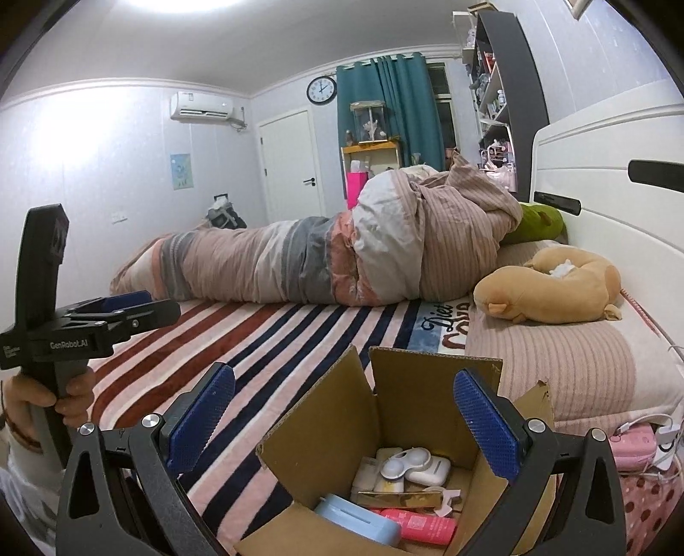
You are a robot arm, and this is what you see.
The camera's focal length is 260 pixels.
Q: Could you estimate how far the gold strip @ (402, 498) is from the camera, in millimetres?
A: 209 mm.
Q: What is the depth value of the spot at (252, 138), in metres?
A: 3.144 m.
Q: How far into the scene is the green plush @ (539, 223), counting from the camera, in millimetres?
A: 624 mm.
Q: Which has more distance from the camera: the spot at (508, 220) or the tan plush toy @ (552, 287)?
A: The spot at (508, 220).
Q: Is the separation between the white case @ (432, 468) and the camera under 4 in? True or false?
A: False.
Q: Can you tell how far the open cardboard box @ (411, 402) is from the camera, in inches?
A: 10.0 in.
